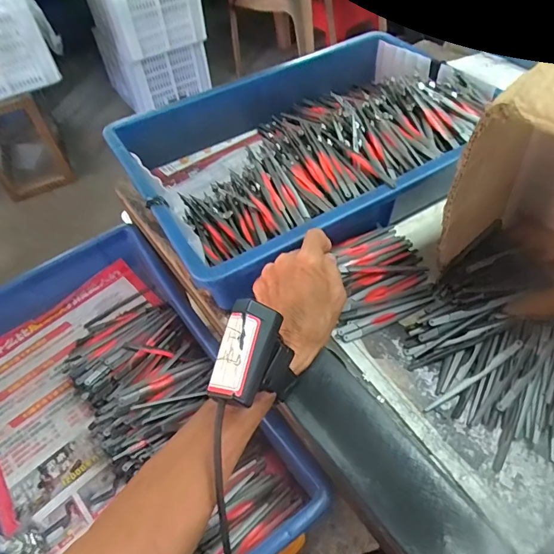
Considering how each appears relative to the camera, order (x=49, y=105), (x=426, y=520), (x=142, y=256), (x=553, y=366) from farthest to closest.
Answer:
1. (x=49, y=105)
2. (x=142, y=256)
3. (x=553, y=366)
4. (x=426, y=520)

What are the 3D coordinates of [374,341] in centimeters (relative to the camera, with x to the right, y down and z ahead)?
(8.9, 5.9, 38.8)

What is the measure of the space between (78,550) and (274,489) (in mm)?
204

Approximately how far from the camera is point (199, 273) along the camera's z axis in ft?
1.169

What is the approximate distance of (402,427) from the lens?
335 millimetres

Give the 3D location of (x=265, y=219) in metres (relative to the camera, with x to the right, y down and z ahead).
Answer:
(-0.011, -0.056, 0.413)

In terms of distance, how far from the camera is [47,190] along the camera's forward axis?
4.636 feet

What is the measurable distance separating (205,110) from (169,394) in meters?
0.344

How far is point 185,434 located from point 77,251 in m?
0.332

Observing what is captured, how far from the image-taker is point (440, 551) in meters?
0.281

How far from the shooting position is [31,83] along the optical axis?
4.168 ft

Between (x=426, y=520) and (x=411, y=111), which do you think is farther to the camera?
(x=411, y=111)

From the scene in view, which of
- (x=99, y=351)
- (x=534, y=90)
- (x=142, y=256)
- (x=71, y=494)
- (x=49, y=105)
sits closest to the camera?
(x=534, y=90)

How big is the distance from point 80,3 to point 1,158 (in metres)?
0.730

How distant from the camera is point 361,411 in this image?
1.112 ft

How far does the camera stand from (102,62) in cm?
183.0

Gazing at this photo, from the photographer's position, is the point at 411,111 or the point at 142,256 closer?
the point at 411,111

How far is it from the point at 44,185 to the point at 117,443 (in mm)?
1270

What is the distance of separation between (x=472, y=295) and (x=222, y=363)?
238mm

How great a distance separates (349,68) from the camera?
630 millimetres

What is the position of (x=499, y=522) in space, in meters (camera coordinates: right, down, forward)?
(0.157, 0.173, 0.297)

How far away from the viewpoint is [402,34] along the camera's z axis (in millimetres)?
1194

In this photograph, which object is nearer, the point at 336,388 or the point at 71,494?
the point at 336,388
